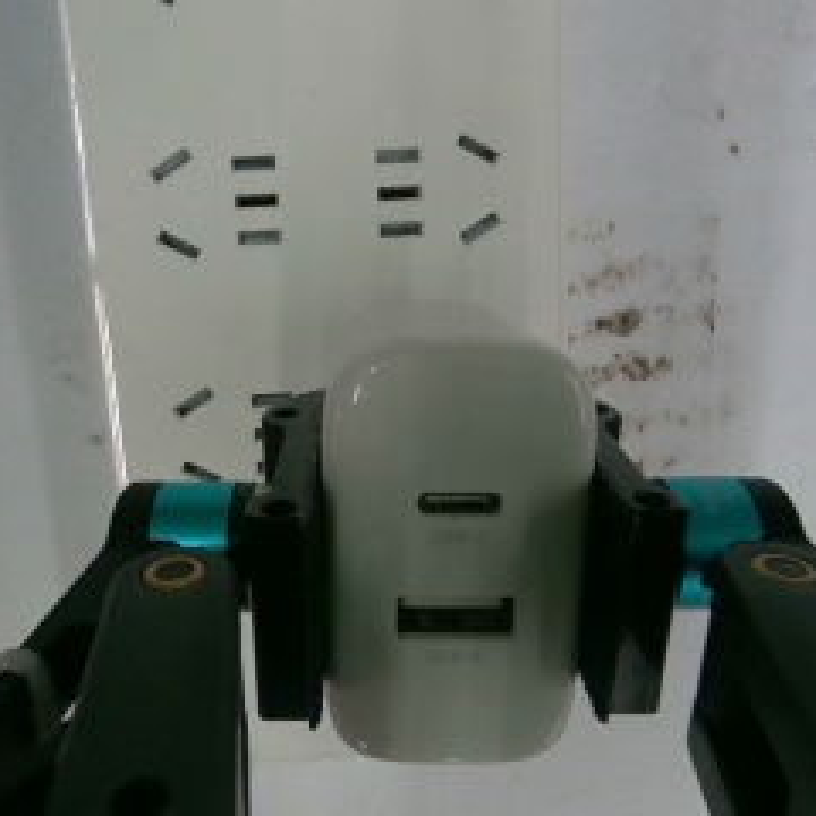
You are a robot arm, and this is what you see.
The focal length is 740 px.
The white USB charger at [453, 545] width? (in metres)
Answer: 0.029m
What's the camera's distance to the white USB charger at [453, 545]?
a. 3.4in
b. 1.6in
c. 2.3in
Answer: a
